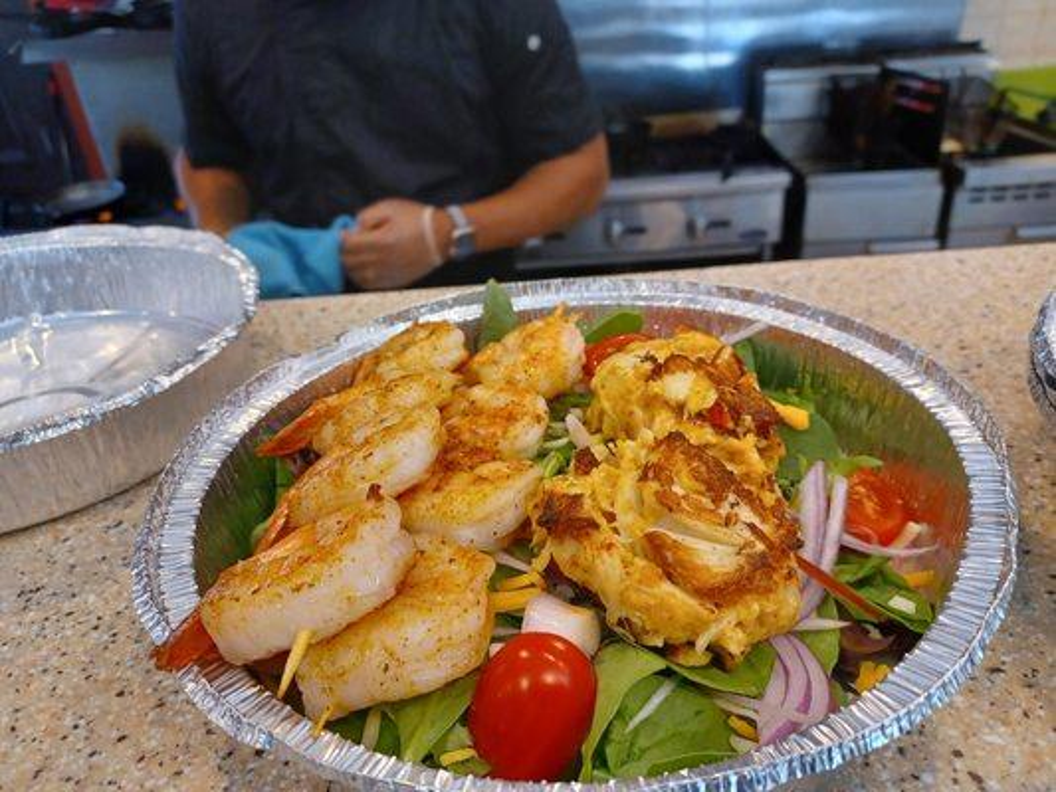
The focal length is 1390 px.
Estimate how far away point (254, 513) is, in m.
0.420
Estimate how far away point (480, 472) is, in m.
0.367
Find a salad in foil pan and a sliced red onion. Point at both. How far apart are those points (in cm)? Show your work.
Salad in foil pan: at (571, 551), depth ~ 34.3 cm
Sliced red onion: at (827, 545), depth ~ 37.7 cm
Gap across the image ~ 7.0 cm
Depth gap = 37.7 - 34.3 = 3.4 cm
Total distance = sqrt(gap across the image**2 + depth gap**2) = sqrt(7.0**2 + 3.4**2) = 7.8 cm
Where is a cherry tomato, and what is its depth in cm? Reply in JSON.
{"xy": [533, 707], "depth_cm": 32.2}
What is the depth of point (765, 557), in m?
0.331
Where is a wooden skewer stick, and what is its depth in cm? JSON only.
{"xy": [294, 660], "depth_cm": 32.0}
